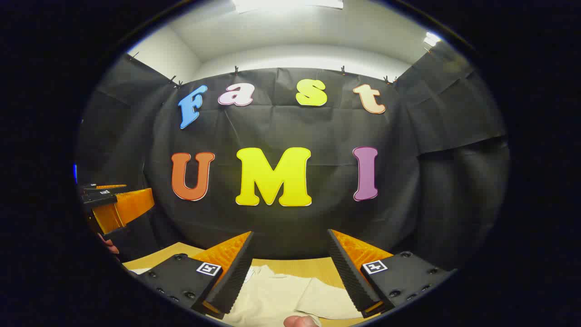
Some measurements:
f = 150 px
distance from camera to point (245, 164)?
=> It's roughly 68.0cm from the lens.
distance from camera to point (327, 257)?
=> It's roughly 62.7cm from the lens.
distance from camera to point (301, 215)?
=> It's roughly 65.4cm from the lens.
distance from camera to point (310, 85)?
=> It's roughly 79.2cm from the lens.
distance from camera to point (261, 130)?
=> It's roughly 71.6cm from the lens.
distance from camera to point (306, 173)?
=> It's roughly 68.7cm from the lens.
